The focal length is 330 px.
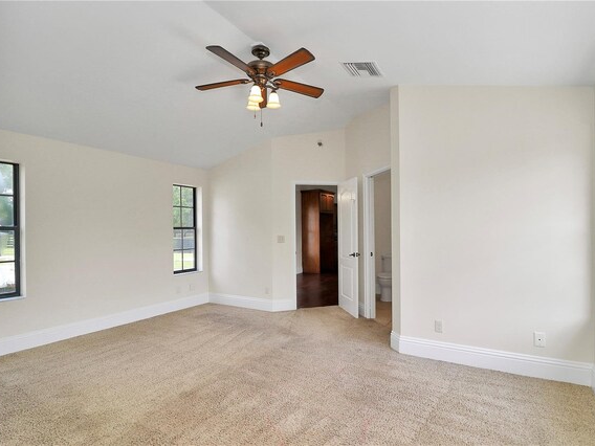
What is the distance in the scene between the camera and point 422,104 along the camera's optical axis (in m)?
3.29

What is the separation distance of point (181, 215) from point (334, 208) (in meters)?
4.89

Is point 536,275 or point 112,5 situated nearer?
point 112,5

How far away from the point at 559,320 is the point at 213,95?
13.5 ft

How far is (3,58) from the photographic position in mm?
2665

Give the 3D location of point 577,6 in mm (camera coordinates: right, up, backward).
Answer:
(1687, 1302, -1941)

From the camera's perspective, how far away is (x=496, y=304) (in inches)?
118

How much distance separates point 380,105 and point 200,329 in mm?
3770

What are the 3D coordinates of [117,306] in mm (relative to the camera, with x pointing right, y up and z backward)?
(-2471, -1146, -4565)

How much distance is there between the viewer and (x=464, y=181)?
122 inches

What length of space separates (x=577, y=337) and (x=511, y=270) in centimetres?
71

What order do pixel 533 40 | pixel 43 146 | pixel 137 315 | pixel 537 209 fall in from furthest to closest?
pixel 137 315, pixel 43 146, pixel 537 209, pixel 533 40

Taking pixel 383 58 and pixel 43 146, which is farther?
pixel 43 146

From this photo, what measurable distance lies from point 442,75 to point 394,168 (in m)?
0.95

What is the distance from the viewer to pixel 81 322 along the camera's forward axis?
415 cm

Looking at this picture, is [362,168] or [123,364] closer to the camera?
[123,364]

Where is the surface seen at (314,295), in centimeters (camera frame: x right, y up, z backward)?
(33, -139, -627)

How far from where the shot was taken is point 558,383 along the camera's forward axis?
2.71 m

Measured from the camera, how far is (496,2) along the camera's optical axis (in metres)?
2.03

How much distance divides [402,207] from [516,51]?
1562 mm

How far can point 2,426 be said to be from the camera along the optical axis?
7.46 feet

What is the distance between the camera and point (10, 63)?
8.96ft

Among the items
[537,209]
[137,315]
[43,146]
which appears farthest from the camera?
[137,315]
